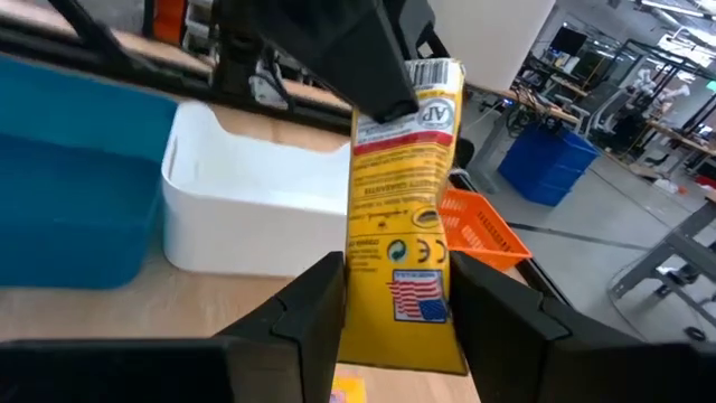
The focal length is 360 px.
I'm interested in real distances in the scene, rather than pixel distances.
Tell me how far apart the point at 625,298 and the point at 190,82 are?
2859 millimetres

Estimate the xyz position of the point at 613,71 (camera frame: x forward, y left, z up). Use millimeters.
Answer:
(4556, -3221, 1668)

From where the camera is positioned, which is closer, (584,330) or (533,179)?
(584,330)

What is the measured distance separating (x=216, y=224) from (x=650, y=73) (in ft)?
19.310

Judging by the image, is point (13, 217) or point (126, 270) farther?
point (126, 270)

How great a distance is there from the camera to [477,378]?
3.35 inches

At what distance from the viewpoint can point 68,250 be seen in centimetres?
20.9

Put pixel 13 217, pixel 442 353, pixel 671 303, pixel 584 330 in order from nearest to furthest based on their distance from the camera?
pixel 584 330
pixel 442 353
pixel 13 217
pixel 671 303

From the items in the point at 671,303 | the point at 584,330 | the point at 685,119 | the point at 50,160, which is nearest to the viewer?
the point at 584,330

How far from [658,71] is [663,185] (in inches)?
58.77

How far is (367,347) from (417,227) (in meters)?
0.034

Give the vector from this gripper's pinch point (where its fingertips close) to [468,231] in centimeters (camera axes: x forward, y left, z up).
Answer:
(35.6, -12.8, -1.8)

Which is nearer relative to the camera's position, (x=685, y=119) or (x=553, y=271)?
(x=553, y=271)

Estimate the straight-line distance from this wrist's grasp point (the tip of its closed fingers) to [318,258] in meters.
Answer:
0.201

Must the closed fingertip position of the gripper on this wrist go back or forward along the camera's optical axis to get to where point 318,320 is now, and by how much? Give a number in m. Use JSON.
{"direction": "back", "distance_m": 0.039}

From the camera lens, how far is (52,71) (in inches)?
11.76

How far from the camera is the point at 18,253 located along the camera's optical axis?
0.201m

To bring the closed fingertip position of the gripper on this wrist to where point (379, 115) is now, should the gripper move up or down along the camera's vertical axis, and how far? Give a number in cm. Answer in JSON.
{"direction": "up", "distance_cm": 4.4}

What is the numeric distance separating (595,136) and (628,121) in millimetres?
410

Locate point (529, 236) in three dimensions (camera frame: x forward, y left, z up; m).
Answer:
(2.590, -1.217, -0.247)

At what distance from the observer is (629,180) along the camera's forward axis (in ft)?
15.203

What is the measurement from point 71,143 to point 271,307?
0.371 m

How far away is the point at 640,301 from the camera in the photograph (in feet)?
7.944

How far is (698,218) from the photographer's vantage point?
2078 mm

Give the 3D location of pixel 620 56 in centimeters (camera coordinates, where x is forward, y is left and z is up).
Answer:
(449.4, -326.3, 182.9)

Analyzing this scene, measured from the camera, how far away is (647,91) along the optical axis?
14.976ft

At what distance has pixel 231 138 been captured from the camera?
0.356 m
